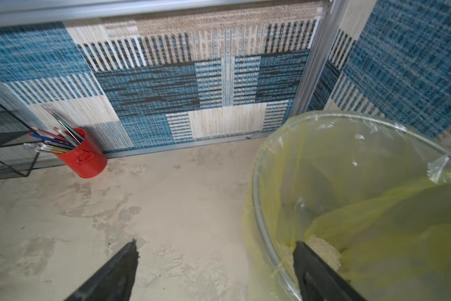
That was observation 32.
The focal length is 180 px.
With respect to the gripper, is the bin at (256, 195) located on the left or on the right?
right

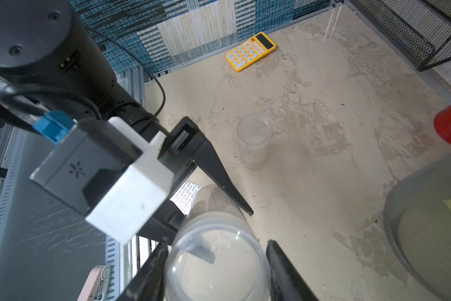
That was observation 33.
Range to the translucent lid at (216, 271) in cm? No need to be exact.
8

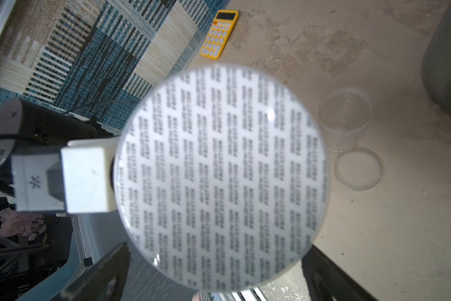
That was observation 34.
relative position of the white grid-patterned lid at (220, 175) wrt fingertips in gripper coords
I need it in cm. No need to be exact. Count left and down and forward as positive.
+0, -5, -1

